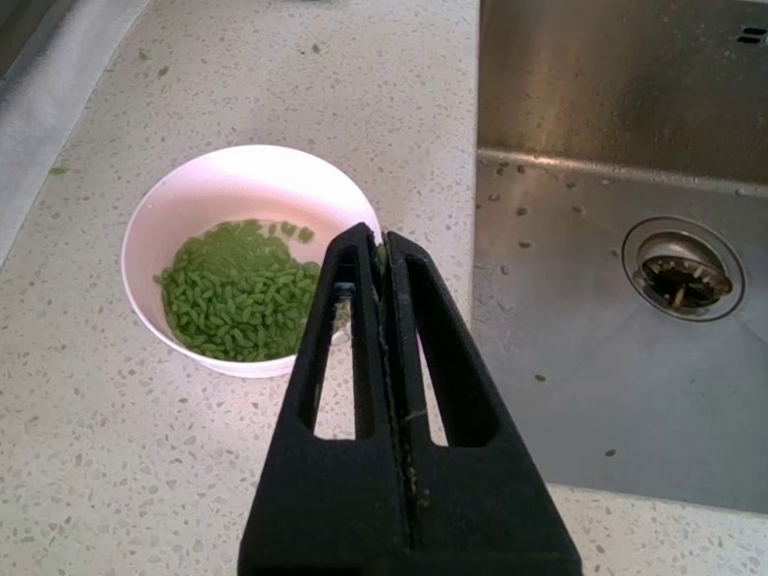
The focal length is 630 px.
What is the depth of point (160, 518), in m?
0.270
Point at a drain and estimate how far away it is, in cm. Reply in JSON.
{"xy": [683, 268], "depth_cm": 54.9}
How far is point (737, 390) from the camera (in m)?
0.495
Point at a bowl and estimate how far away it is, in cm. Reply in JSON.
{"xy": [260, 182], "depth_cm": 31.1}
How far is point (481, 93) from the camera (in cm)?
55.7
